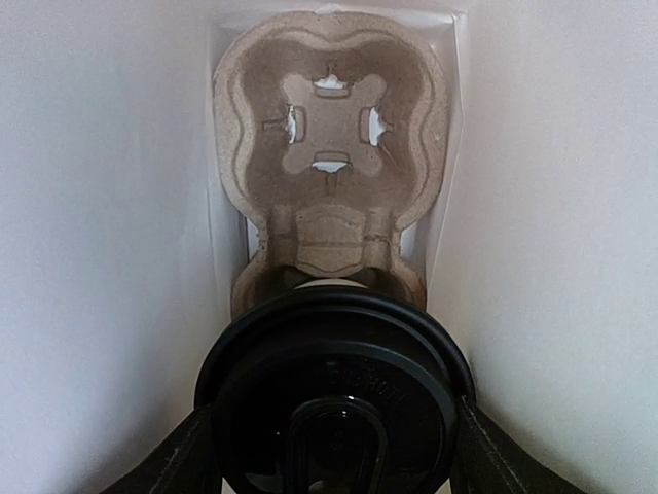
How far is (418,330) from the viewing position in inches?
3.62

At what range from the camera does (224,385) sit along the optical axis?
0.266 feet

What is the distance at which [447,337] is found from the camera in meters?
0.09

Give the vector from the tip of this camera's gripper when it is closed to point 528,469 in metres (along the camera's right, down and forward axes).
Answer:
(0.040, -0.005, -0.039)

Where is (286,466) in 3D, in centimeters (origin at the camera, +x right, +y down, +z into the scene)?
(-1.2, 6.0, 8.1)

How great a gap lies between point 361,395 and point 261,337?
0.096 feet

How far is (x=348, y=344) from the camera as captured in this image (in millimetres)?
79

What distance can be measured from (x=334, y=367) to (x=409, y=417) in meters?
0.03

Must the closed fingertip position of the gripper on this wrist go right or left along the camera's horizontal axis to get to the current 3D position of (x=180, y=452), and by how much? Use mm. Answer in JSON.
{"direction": "left", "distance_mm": 37}

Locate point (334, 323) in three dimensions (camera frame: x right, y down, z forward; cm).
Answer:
(0.1, 2.0, 8.6)

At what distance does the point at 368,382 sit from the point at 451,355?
2.8cm

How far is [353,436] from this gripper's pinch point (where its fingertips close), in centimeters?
1.4

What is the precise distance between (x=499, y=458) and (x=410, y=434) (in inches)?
1.00

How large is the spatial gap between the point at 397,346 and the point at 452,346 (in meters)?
0.02

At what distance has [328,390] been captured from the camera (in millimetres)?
81

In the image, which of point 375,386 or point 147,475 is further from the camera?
point 375,386

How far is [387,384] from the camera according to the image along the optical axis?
0.264ft

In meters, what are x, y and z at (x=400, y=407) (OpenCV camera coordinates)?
(0.018, 0.041, 0.081)

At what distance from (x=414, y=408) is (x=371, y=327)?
0.079 feet

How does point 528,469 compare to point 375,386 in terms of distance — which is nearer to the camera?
point 528,469

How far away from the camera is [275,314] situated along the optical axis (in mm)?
88

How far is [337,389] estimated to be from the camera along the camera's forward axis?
3.18 inches

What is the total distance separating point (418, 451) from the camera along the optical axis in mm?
82

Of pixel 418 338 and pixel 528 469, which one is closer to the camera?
pixel 528 469
